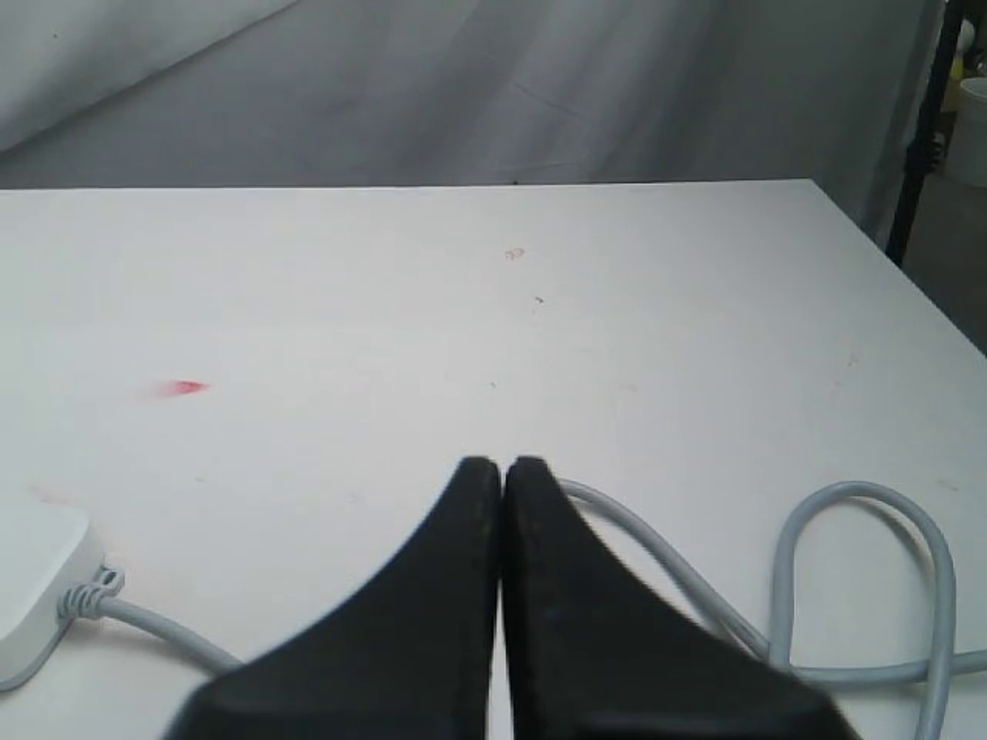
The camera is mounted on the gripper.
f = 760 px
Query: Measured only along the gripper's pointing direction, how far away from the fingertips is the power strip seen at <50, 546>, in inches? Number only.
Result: 6.0
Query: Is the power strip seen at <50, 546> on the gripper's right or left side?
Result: left
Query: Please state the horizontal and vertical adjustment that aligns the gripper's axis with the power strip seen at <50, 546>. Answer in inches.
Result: 6.7 left; 4.2 down
